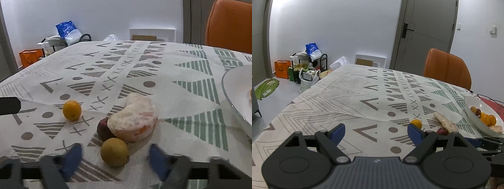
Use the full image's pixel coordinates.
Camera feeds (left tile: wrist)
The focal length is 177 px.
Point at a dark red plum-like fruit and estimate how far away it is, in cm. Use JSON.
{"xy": [103, 129], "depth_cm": 18.0}
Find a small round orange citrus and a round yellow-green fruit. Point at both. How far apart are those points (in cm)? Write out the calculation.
Small round orange citrus: pixel (72, 110), depth ≈ 21.6 cm
Round yellow-green fruit: pixel (114, 151), depth ≈ 14.9 cm
Difference in the image plane ≈ 6.2 cm
Depth difference = 21.6 - 14.9 = 6.7 cm
Distance = √(difference in the image plane² + depth difference²) = √(6.2² + 6.7²) = 9.1 cm
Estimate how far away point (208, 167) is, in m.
0.075
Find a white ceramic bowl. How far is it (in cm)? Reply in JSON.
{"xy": [235, 81], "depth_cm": 20.5}
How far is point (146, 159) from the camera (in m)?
0.160
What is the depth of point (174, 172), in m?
0.074
